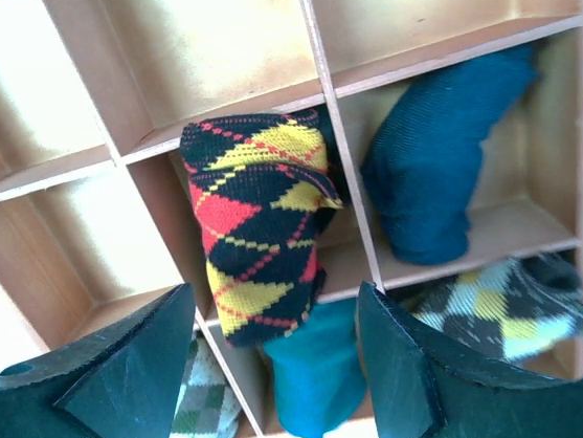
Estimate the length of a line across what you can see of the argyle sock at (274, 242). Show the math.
Actual span ≈ 8.7 cm
Edges: (247, 115), (293, 329)
Apparent span = √((293 - 247)² + (329 - 115)²) = 219 px
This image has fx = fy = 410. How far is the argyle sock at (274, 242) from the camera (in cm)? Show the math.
Distance = focal length × actual span / apparent span = 410 × 8.7 / 219 = 16.3 cm
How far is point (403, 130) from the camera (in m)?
0.17
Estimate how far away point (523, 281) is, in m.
0.16
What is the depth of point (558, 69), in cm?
15.0
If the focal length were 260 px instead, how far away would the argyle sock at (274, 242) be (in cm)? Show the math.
Distance = focal length × actual span / apparent span = 260 × 8.7 / 219 = 10.3 cm
